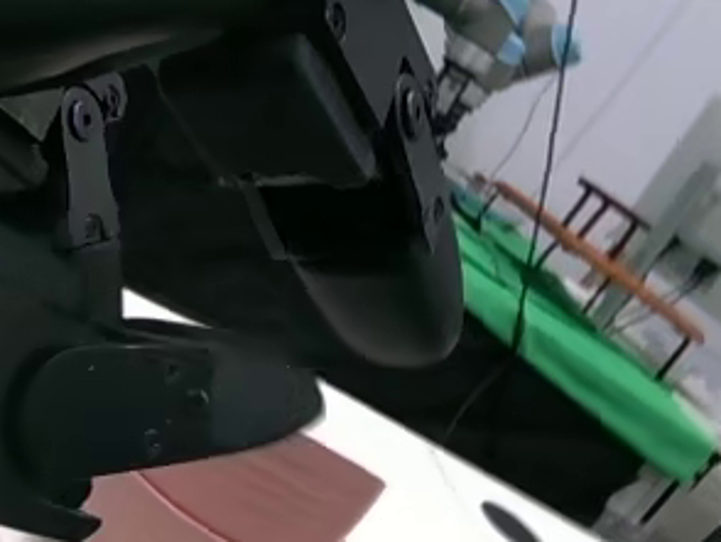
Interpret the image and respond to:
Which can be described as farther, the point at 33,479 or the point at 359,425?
the point at 359,425

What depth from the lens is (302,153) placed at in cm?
12.3

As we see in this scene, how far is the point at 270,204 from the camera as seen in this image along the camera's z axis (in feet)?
0.444

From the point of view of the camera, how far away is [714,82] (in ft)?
8.104

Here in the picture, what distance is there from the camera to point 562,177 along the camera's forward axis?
8.098 feet

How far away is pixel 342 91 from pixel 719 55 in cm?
254.6

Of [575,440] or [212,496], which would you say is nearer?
[212,496]

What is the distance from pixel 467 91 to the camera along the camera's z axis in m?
1.506

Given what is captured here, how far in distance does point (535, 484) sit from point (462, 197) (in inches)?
22.32

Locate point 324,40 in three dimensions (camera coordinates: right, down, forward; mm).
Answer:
(-4, -27, 113)

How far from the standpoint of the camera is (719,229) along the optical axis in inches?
69.01

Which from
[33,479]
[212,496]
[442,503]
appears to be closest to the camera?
[33,479]

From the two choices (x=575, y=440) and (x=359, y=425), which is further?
(x=575, y=440)

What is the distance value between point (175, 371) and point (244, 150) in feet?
0.097

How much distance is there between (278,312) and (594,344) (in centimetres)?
44.9

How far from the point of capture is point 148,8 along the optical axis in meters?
0.076

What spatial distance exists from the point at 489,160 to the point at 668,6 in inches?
23.83

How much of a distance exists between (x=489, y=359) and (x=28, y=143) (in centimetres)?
100.4

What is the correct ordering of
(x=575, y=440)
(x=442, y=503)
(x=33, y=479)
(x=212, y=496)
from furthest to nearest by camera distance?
(x=575, y=440) > (x=442, y=503) > (x=212, y=496) > (x=33, y=479)

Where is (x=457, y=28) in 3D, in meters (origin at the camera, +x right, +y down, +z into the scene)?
(0.143, -0.364, 1.460)

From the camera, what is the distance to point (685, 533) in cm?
124.1

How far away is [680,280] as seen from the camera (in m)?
1.775

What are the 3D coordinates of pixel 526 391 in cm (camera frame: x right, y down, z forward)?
(18.8, 13.7, 113.4)
